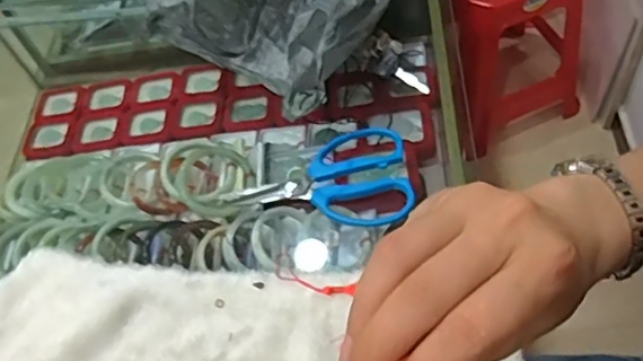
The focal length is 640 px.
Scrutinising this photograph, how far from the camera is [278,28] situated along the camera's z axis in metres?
0.735

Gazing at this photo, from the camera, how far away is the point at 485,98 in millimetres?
1587

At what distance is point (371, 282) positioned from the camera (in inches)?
9.35

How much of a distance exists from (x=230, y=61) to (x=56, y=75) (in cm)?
36.8

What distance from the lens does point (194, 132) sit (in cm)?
80.5

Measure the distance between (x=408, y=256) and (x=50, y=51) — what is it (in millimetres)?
870

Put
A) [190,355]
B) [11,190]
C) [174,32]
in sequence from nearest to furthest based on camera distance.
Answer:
1. [190,355]
2. [174,32]
3. [11,190]

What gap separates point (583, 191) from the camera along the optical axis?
0.995 ft

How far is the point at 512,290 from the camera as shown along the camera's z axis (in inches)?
8.75

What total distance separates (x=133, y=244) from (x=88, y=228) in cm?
5.5

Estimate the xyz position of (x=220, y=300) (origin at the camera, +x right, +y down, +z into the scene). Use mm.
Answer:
(-84, 101, 575)

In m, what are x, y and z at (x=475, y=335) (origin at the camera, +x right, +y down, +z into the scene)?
(0.053, 0.052, 0.219)

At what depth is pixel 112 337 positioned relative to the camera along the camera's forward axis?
1.874 feet

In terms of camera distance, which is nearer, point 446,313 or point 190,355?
point 446,313

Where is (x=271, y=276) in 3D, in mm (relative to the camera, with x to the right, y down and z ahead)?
(-41, 82, 576)

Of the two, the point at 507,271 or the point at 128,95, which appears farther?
the point at 128,95

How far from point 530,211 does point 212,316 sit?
38.7 cm

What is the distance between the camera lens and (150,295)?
58.6 cm

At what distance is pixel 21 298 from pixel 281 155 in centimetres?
29.1

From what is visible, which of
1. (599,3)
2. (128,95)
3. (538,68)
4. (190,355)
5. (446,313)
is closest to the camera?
(446,313)

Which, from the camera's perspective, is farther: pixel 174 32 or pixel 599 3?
pixel 599 3

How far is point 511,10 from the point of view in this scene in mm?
1353

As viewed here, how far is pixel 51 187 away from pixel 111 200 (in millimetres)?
99
